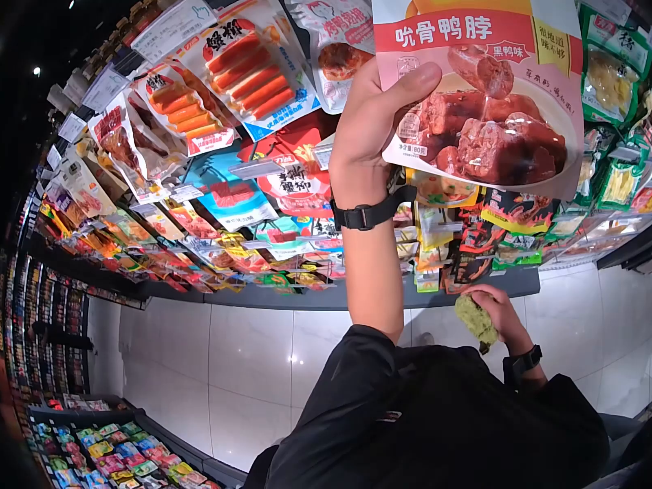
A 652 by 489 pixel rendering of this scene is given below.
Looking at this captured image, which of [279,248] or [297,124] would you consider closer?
[297,124]

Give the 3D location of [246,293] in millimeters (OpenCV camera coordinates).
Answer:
(-583, 358, 1751)

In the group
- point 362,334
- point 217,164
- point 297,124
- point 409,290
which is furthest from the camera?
point 409,290

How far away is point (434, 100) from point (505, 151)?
6.6 centimetres

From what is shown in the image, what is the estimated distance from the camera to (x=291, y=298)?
168.6 centimetres

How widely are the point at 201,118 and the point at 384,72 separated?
325 millimetres

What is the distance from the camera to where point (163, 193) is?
426 mm

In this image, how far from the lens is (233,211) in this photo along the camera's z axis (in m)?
0.625

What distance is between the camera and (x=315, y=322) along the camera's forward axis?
1.709 m

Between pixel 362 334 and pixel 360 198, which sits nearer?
pixel 360 198

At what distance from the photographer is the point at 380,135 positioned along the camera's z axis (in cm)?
18.8

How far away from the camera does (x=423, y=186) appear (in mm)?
506

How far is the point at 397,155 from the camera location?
19.8 cm

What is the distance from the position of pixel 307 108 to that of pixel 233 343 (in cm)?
192.6

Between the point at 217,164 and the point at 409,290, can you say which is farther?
the point at 409,290

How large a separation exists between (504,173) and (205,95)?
0.436 metres

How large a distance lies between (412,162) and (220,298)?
6.406 ft

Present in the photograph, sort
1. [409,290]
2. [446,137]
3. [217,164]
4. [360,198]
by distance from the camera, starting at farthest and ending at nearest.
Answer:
[409,290], [217,164], [360,198], [446,137]

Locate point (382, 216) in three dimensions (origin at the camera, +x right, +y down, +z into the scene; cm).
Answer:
(5.9, -2.9, 25.9)

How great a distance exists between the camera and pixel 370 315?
317mm

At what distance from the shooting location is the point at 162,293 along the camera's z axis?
2.211 m

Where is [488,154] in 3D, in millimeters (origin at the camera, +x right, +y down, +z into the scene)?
(108, -60, 134)

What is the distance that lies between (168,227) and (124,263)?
1.197m
